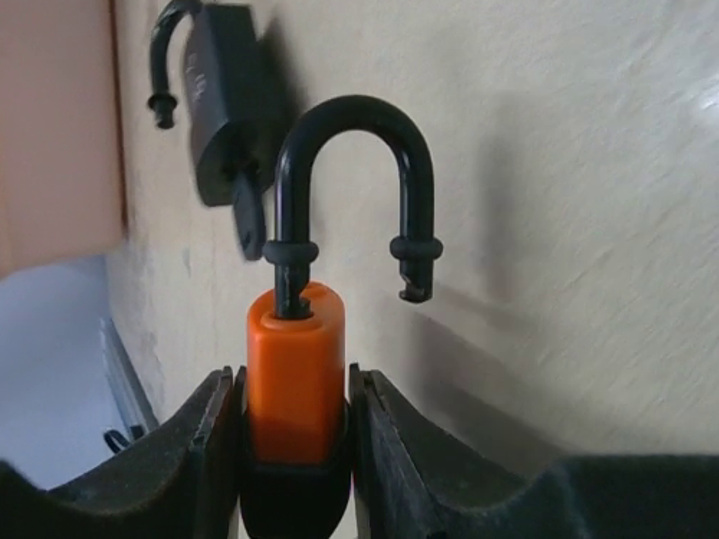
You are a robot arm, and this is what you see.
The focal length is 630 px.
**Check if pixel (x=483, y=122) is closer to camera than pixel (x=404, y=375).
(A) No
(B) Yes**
(B) Yes

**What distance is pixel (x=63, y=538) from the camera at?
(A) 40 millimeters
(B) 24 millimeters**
(A) 40 millimeters

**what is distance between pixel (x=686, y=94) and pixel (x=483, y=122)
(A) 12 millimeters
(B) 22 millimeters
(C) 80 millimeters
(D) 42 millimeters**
(D) 42 millimeters

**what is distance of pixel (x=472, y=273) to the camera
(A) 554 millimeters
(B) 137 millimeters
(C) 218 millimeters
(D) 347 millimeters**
(B) 137 millimeters

